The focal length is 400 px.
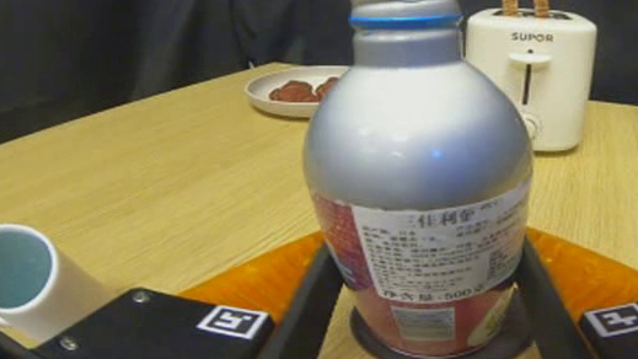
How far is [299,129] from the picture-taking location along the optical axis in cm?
52.5

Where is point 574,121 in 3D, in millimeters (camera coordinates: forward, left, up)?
(343, -256, 59)

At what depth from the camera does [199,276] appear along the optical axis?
261mm

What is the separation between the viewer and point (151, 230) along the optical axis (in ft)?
1.012

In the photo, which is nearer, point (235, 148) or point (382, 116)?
point (382, 116)

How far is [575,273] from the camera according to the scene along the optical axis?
0.102 metres

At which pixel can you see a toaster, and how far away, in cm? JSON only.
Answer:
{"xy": [536, 76], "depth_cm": 33.0}

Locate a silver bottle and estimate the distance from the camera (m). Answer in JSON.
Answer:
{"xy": [417, 180], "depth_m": 0.090}

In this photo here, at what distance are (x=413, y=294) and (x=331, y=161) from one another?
0.175 feet

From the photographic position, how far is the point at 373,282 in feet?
0.393

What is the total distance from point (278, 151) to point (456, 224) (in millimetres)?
375

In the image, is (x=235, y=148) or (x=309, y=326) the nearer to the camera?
(x=309, y=326)

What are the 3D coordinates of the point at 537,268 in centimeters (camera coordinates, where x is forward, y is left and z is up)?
(11.1, -6.5, -3.6)

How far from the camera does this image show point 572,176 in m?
0.331

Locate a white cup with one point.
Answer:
(12, 276)

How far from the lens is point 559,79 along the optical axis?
324mm

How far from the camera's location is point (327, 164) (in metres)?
0.102

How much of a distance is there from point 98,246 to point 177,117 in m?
0.338

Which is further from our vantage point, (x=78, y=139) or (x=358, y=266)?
(x=78, y=139)

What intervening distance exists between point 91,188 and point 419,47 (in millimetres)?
387
